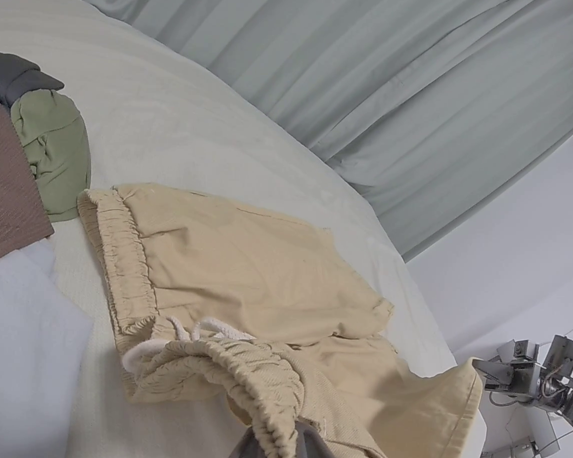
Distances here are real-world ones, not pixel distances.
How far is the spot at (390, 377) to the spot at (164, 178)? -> About 38.5 centimeters, straight-line.
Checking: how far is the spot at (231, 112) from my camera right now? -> 75.4 centimeters, roughly.
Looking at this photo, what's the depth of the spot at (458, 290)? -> Roughly 186.6 centimeters from the viewpoint.
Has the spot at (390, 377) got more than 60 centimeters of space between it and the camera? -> nope
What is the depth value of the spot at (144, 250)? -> Somewhere near 17.6 centimeters.
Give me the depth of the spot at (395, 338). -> I'd say 47.2 centimeters.
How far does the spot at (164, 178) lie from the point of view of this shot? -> 29.9 centimeters.
